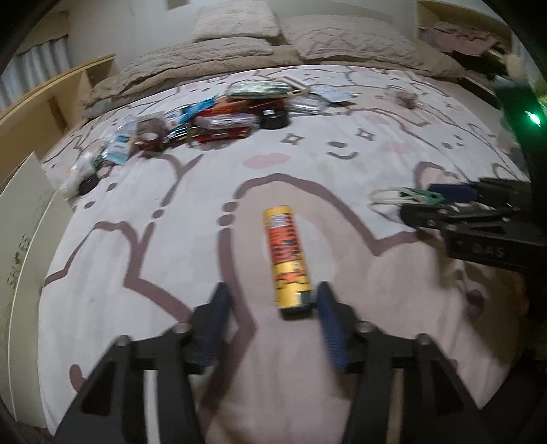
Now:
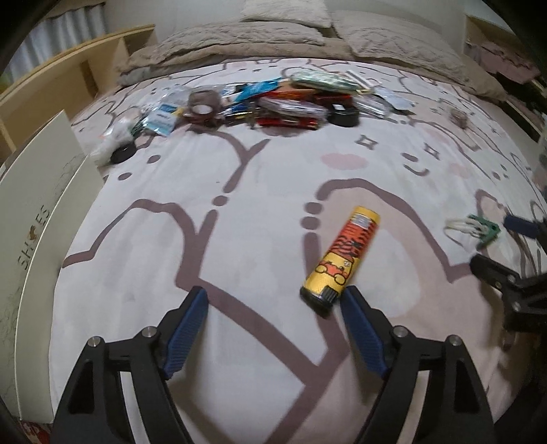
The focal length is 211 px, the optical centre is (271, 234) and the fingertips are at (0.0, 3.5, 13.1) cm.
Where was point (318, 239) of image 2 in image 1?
[231, 232]
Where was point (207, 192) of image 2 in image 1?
[149, 209]
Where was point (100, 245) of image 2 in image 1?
[71, 264]
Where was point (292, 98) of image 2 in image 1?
[225, 112]
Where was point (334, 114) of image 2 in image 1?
[264, 119]
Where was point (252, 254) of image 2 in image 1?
[177, 253]
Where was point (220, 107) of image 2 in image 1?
[165, 132]
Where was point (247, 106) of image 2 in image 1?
[186, 126]
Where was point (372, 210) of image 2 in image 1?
[285, 199]
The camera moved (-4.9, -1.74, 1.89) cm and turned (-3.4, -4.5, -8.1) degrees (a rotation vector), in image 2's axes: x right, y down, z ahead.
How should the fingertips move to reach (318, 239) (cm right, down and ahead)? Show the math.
Same point in image 1: (231, 232)
Lens distortion: small
With the camera's turn undone = (231, 232) rotated by (3.4, 4.5, 8.1) degrees = (249, 215)
Disparity in x = 249 - 318 = -69 px
Pixels from centre = 249 - 271 = -22 px
Depth = (focal length * move right - pixels from centre * move ahead) / disparity = (211 * (-4.9) - (-22) * 1.89) / (-69) = (-1033.9 - (-41.58)) / (-69) = -992.32 / (-69) = 14.4 cm
Right of the camera = (x - centre x) * depth / focal length = (318 - 271) * 14.4 / 211 = 3.2 cm
Down from the camera = (y - centre y) * depth / focal length = (239 - 234) * 14.4 / 211 = 0.3 cm
Offset = (right, down, depth) - fingertips = (3.2, 0.3, 14.4) - (0.0, 3.5, 13.1) = (3.2, -3.2, 1.3) cm
Between the fingers? no
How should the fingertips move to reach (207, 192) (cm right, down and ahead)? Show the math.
Same point in image 1: (149, 209)
Lens distortion: too large to triangulate
Estimated depth ≈ 17.8 cm
Right of the camera ≈ -5.6 cm
Down from the camera ≈ -3.7 cm
Offset = (right, down, depth) - fingertips = (-5.6, -3.7, 17.8) - (0.0, 3.5, 13.1) = (-5.6, -7.2, 4.7) cm
Between the fingers? no
